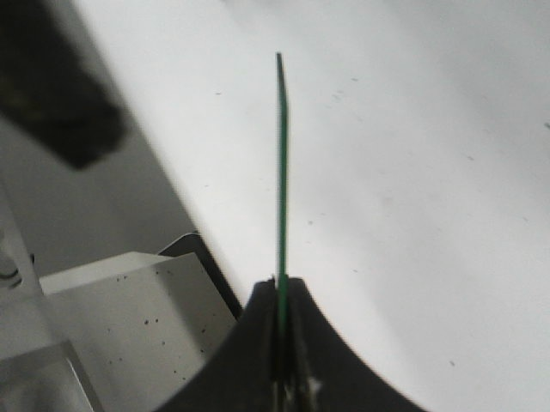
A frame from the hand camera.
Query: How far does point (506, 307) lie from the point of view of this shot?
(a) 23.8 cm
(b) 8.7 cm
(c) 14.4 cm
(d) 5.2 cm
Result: (a) 23.8 cm
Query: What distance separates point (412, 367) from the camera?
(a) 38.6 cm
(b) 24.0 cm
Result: (b) 24.0 cm
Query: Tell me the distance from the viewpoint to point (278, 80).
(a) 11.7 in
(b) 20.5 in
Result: (a) 11.7 in
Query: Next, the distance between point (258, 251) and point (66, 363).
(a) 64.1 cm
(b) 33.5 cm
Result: (b) 33.5 cm
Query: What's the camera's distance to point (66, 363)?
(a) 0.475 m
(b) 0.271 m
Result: (a) 0.475 m
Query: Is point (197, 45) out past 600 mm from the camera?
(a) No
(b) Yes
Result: (a) No
